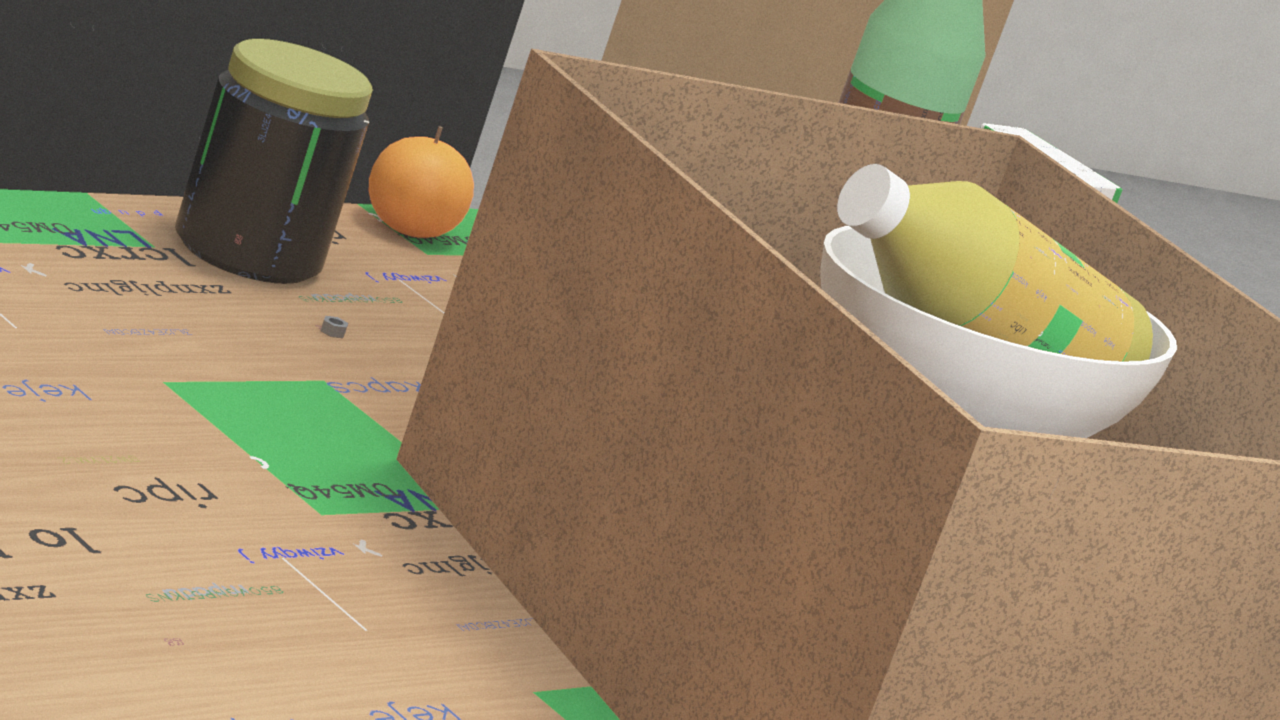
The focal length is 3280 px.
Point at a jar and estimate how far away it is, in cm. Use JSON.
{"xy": [274, 162], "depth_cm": 176.7}
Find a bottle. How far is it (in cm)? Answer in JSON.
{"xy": [990, 269], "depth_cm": 144.1}
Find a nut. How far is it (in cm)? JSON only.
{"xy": [334, 327], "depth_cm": 175.2}
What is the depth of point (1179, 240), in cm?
589.8
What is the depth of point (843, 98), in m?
2.05
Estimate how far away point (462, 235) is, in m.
1.99
